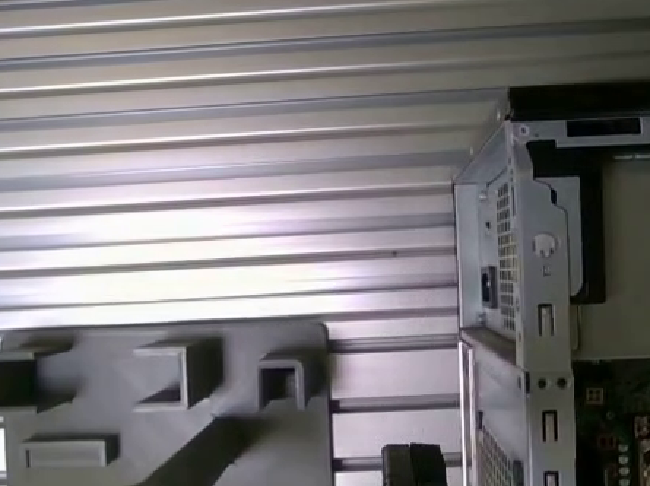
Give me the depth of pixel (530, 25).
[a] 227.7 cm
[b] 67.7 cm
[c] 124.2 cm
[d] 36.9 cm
[d]
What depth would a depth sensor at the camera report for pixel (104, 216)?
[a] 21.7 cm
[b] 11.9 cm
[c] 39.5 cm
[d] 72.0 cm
[c]
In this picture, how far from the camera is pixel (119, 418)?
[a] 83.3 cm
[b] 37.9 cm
[b]
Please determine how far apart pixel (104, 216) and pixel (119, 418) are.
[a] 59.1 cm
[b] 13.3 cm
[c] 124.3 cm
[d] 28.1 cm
[b]
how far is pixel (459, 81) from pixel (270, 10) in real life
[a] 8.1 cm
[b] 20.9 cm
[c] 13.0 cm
[c]
